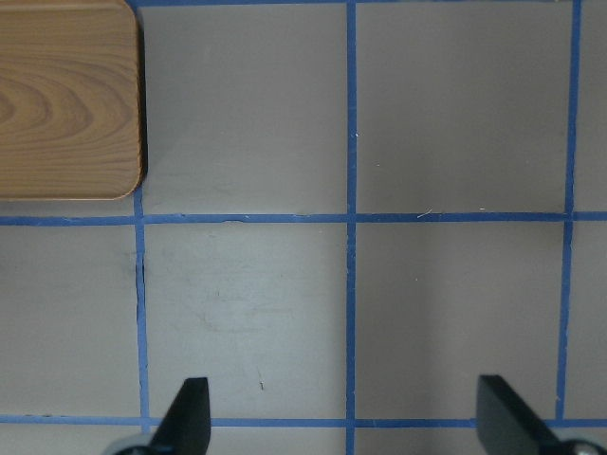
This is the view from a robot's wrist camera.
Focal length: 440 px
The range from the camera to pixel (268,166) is 0.491 meters.
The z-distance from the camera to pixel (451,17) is 0.475 meters.
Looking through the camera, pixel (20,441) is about 0.521 meters away.
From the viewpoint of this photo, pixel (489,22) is 0.474 meters away.
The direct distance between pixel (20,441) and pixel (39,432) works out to 0.027 meters.
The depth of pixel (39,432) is 0.520 meters.
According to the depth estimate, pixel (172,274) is 0.502 meters from the camera.
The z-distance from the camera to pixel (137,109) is 0.485 meters.
